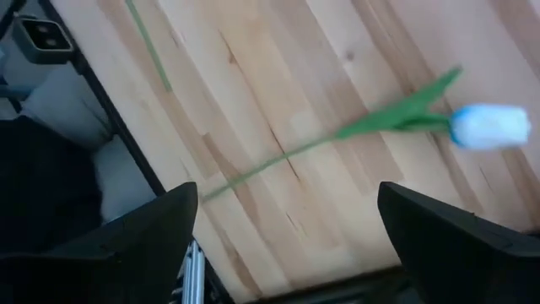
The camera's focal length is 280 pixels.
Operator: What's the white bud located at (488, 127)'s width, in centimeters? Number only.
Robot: 3.2
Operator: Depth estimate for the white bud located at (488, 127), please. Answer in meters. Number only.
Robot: 0.191
